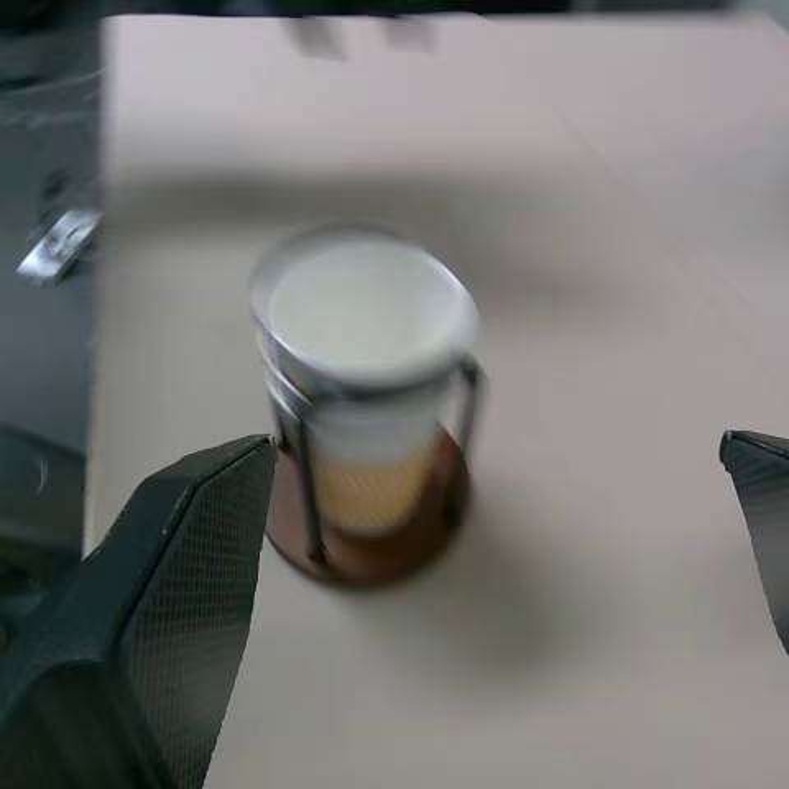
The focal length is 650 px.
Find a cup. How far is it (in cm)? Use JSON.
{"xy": [387, 354], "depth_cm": 18.4}
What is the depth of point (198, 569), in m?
0.071
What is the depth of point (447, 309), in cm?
19.4
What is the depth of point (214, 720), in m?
0.073
